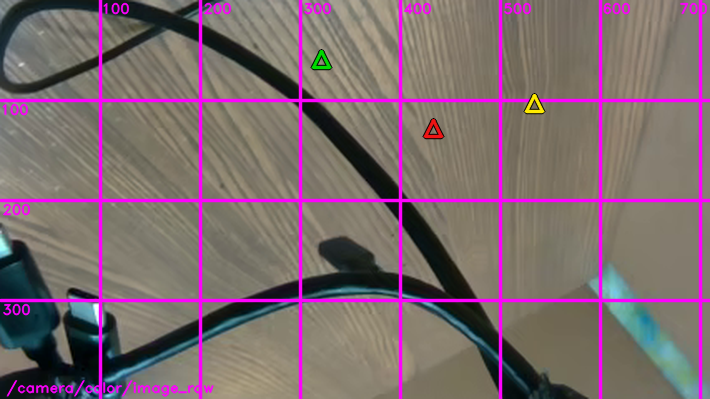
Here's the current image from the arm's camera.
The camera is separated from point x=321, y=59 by 0.372 m.
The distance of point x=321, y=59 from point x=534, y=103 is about 0.243 m.
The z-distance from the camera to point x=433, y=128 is 0.485 m.
